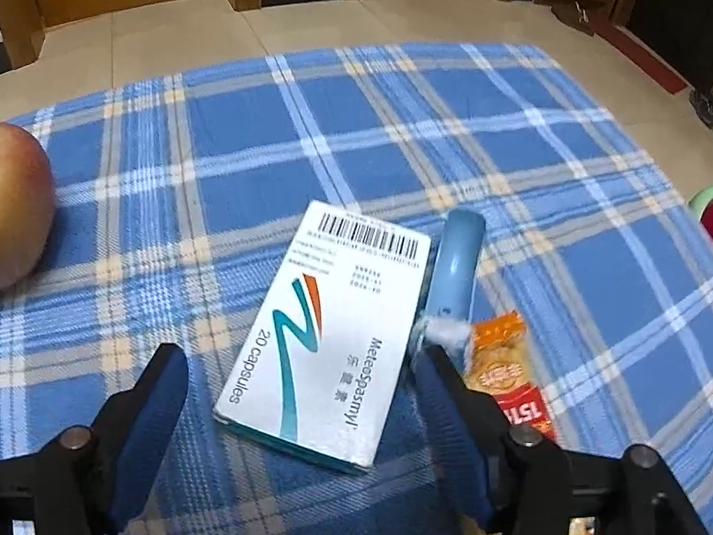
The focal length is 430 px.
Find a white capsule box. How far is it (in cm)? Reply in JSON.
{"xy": [329, 337], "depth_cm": 13.2}
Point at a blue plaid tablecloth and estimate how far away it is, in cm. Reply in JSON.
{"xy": [382, 127], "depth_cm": 22.6}
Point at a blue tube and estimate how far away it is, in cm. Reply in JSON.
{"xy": [455, 263], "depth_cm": 15.0}
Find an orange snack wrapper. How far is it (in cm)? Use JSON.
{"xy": [511, 372], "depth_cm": 12.8}
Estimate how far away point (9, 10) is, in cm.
108.4
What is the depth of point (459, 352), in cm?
12.9
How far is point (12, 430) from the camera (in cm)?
12.1
